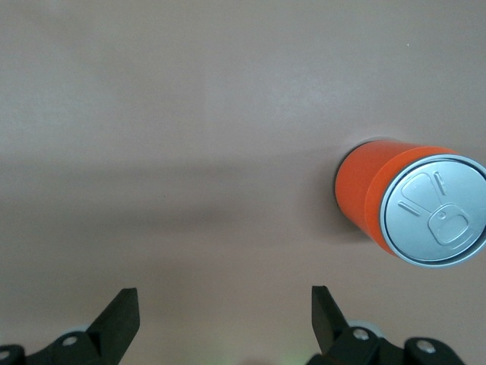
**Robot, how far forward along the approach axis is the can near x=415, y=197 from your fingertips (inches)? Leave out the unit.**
9

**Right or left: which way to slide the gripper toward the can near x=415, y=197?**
right

